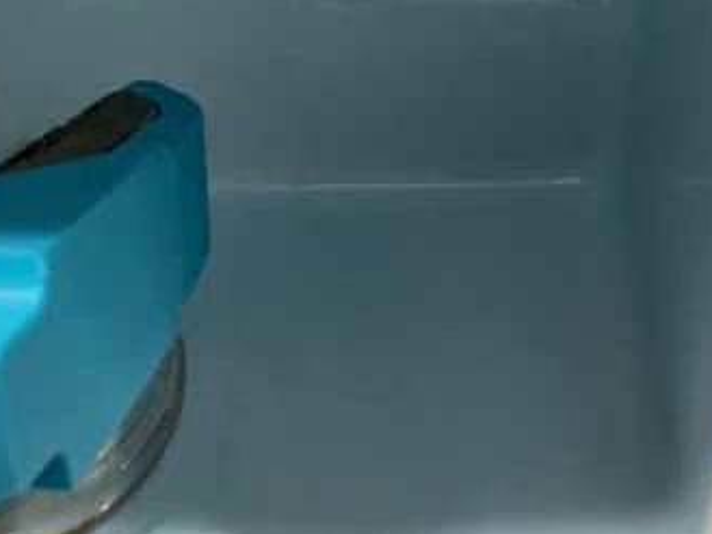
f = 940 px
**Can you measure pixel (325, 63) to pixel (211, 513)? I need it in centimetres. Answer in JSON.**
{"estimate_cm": 12.0}

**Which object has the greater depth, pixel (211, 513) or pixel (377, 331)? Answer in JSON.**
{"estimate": "pixel (377, 331)"}

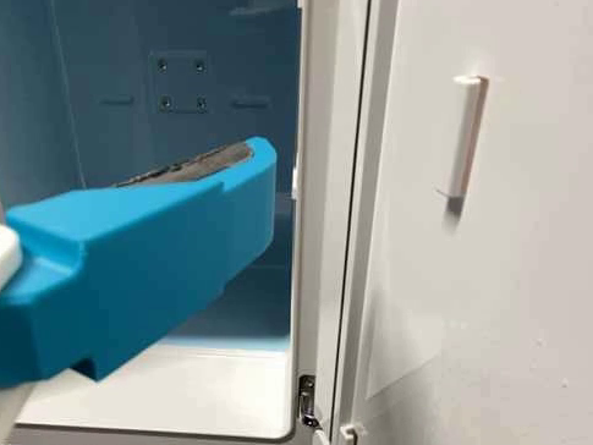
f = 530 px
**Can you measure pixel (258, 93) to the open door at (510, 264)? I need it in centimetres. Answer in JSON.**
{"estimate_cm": 32.9}

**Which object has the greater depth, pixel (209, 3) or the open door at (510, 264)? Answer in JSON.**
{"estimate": "pixel (209, 3)"}

